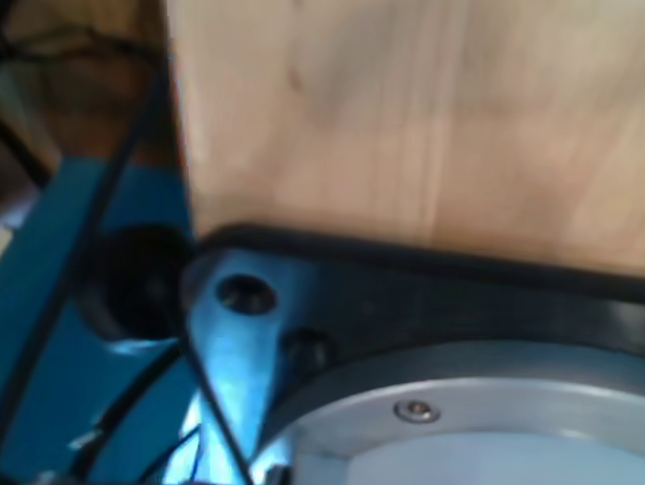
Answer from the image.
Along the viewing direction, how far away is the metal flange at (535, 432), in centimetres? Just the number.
14.1

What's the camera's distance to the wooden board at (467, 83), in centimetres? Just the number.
12.0

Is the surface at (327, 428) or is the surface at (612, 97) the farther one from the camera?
surface at (327, 428)

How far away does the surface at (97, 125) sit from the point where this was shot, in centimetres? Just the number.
146.6

